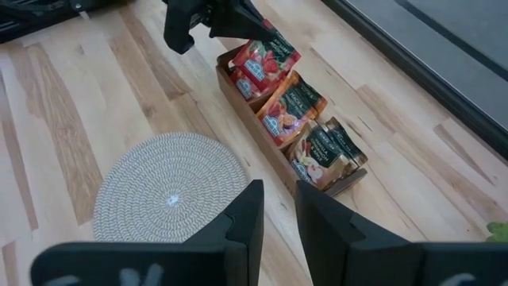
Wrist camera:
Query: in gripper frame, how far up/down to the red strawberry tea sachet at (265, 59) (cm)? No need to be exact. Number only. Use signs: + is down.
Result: -4
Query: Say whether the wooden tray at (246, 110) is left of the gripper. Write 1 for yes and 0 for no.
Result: 1
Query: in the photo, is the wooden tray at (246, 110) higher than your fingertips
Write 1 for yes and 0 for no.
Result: 1
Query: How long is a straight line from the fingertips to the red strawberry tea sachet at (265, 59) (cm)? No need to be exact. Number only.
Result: 27
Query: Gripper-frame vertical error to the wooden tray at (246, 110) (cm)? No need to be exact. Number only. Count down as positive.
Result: 2
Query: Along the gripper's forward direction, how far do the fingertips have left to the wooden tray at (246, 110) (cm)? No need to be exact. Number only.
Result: 25
